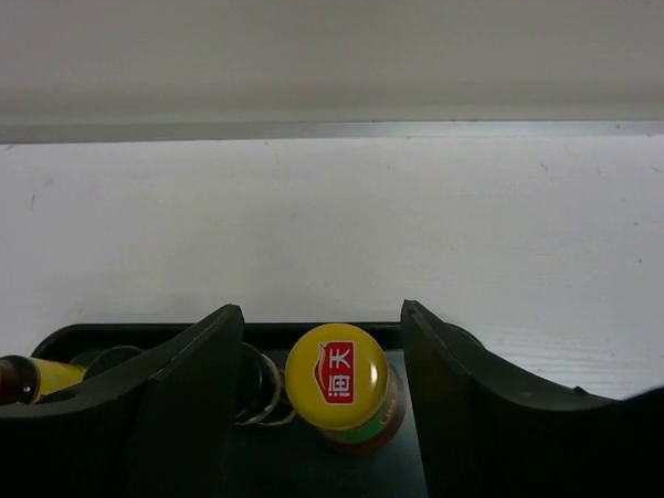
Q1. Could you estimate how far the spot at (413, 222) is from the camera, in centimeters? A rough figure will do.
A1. Depth: 36 cm.

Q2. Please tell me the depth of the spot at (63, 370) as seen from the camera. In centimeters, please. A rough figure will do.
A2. Roughly 26 cm from the viewpoint.

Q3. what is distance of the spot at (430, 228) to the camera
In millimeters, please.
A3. I'd estimate 359 mm.

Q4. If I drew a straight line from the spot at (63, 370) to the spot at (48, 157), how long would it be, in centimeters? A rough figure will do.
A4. Approximately 27 cm.

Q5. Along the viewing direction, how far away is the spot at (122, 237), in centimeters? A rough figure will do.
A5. Close to 38 cm.

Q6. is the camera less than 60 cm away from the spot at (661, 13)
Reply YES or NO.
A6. YES.

